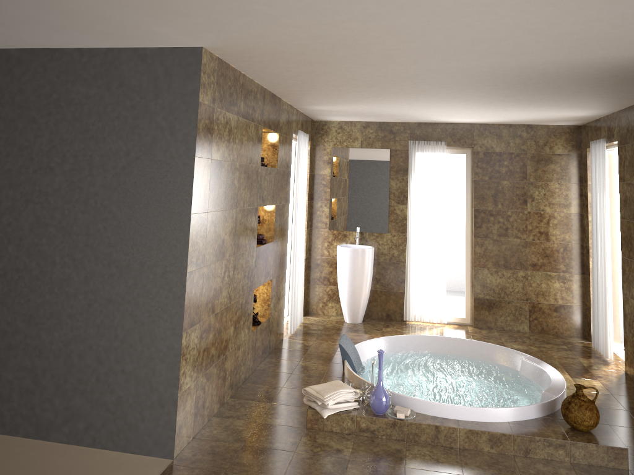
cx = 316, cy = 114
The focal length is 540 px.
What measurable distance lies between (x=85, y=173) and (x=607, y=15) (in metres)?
3.17

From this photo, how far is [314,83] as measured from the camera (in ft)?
15.0

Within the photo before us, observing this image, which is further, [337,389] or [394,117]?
[394,117]

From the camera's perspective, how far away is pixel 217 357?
382 centimetres

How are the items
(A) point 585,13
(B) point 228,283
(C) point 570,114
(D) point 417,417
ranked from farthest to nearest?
1. (C) point 570,114
2. (B) point 228,283
3. (D) point 417,417
4. (A) point 585,13

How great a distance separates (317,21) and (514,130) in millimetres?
4643

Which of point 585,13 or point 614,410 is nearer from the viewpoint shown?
point 585,13

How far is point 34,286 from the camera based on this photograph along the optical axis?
11.4 ft

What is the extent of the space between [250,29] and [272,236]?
2797mm

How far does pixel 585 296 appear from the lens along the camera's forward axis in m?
6.30

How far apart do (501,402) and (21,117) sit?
403cm

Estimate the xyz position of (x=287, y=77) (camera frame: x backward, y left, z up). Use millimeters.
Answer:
(-4346, 239, 305)

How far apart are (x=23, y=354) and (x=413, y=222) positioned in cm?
455

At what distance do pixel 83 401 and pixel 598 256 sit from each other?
508 cm

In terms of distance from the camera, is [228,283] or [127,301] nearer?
[127,301]

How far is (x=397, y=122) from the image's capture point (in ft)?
22.9

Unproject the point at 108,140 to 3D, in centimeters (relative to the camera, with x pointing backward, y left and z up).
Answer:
(-351, 137, -17)

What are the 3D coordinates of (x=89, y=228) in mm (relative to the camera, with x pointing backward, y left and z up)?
(-3448, 1466, -735)

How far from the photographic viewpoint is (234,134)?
409cm

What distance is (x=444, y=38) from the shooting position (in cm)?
305

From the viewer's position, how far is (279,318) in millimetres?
5530

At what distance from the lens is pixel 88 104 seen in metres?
3.57

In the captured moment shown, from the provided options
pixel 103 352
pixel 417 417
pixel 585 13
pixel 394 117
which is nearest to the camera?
pixel 585 13
